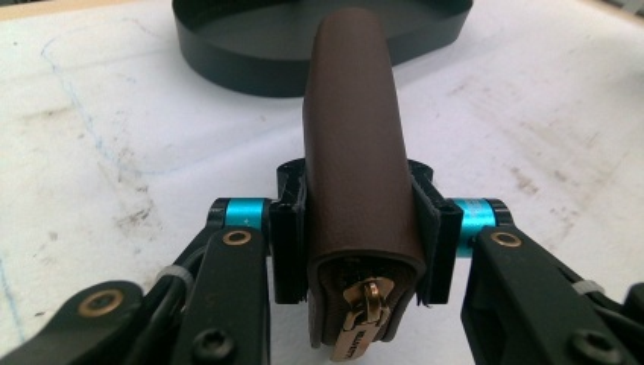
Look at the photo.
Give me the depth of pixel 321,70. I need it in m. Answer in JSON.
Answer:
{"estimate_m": 0.124}
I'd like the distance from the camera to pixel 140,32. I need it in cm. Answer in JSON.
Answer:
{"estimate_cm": 26.4}
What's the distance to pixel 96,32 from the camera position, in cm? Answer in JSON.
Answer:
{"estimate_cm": 25.6}
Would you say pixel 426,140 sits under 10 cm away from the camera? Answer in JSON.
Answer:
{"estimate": false}
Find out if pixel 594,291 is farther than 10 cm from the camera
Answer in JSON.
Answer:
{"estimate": false}
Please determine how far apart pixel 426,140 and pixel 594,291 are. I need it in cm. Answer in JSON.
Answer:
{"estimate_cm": 16.5}
